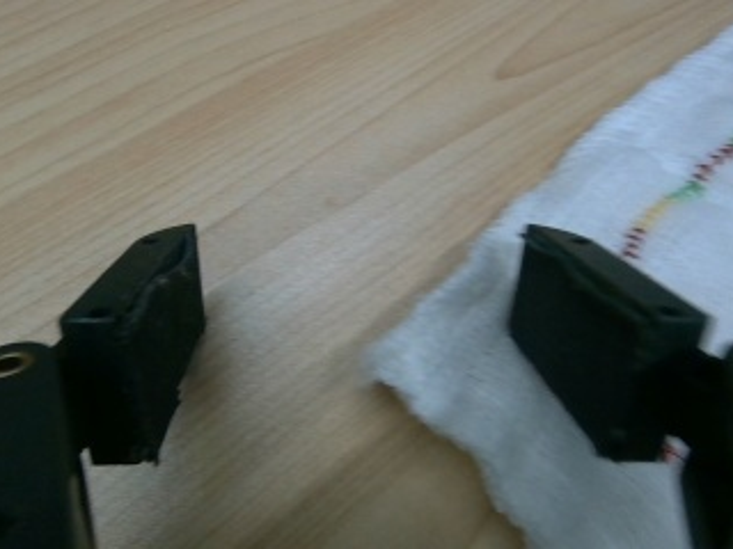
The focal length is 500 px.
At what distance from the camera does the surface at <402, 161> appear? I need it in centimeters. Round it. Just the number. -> 12
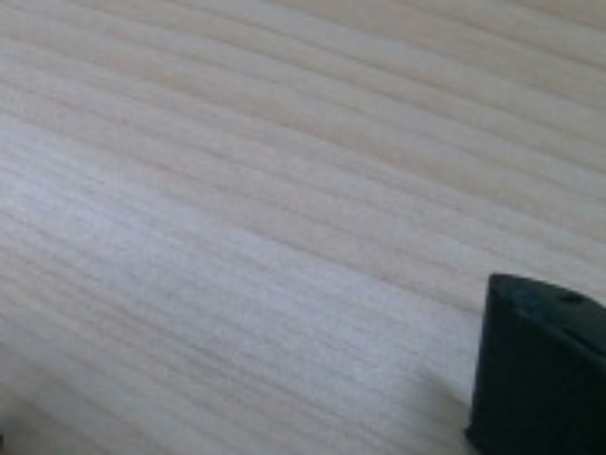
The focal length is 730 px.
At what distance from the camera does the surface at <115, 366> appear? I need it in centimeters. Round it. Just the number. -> 11
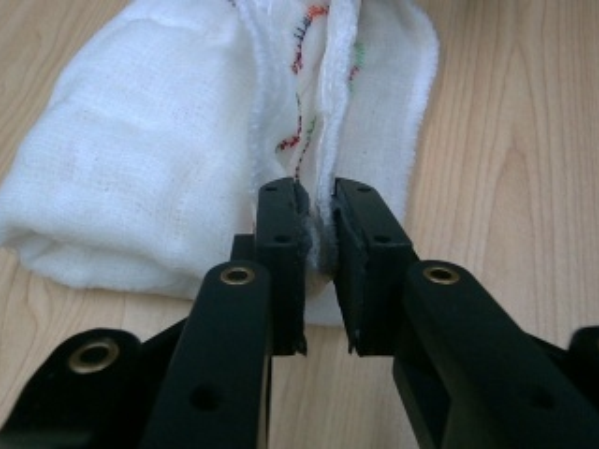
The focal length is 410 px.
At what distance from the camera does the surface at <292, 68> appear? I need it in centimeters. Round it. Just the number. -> 12
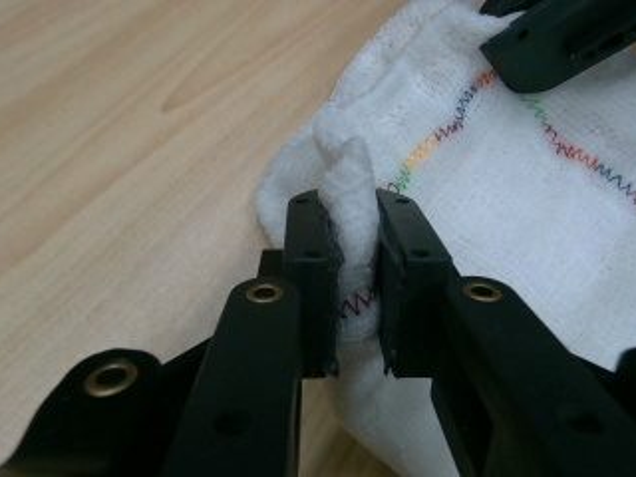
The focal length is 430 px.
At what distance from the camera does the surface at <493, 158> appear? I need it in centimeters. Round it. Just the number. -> 12
